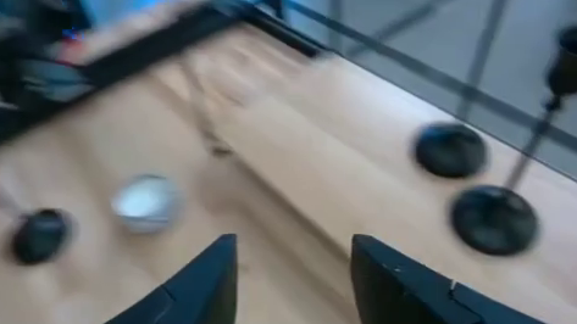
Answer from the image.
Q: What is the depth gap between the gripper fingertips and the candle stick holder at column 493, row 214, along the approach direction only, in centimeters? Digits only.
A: 19.9
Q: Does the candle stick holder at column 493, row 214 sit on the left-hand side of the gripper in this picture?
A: no
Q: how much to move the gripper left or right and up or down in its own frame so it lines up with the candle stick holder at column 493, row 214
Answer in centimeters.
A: right by 17.5, down by 7.7
